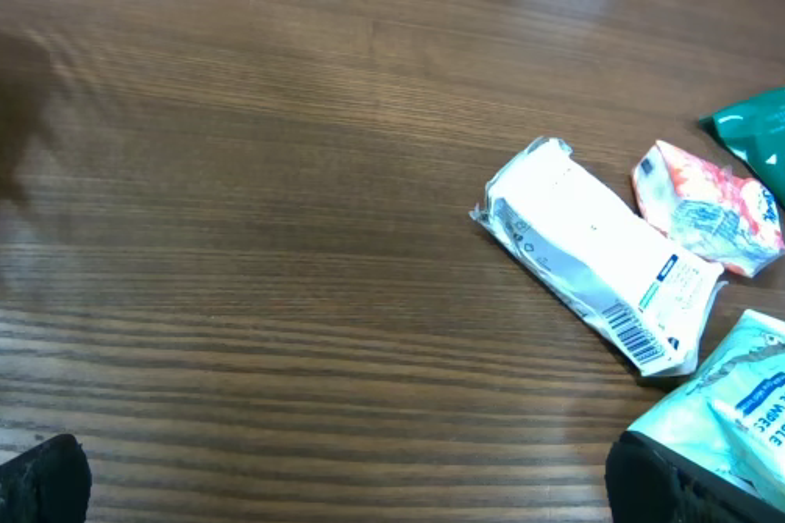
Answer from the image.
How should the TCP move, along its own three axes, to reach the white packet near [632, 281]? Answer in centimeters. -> Shift 13.2 centimeters right, 3.2 centimeters down and 14.2 centimeters forward.
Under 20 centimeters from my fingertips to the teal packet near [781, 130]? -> No
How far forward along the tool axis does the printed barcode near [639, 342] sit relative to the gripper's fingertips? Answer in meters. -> Something like 0.125 meters.
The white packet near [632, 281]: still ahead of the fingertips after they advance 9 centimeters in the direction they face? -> Yes
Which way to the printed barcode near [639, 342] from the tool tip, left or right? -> Right!
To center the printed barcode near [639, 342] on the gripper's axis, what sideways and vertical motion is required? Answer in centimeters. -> It's 13.2 centimeters right and 5.4 centimeters down.
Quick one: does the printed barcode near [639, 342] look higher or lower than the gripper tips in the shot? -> The printed barcode near [639, 342] is higher in the shot.
